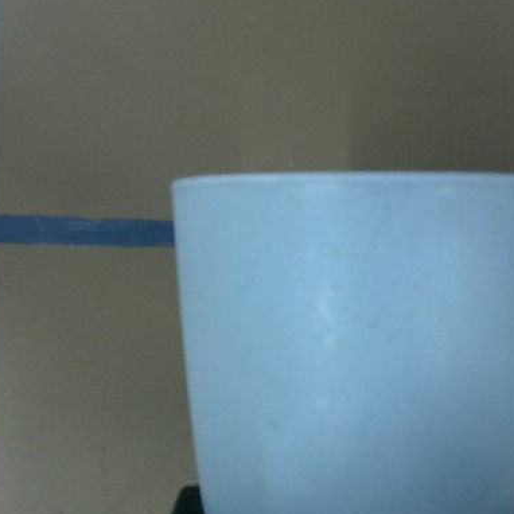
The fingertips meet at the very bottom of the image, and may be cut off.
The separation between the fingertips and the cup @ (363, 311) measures 82 mm.
